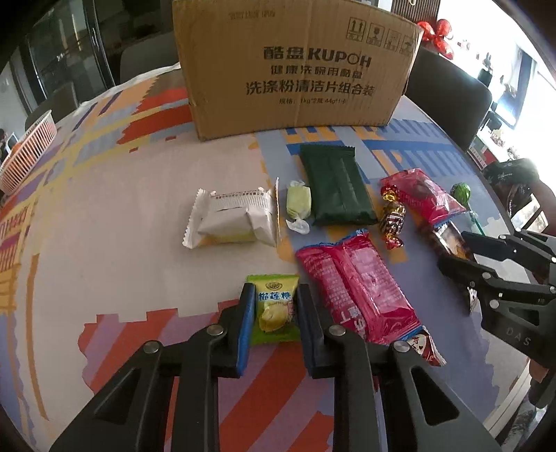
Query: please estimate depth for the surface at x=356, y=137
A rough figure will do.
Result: 21 cm
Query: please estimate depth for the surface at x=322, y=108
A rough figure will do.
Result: 19 cm
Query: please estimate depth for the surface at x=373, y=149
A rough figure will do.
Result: 20 cm
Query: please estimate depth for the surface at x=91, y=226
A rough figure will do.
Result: 15 cm
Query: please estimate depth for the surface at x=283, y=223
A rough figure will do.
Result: 15 cm
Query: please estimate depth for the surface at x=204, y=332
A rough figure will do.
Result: 7 cm
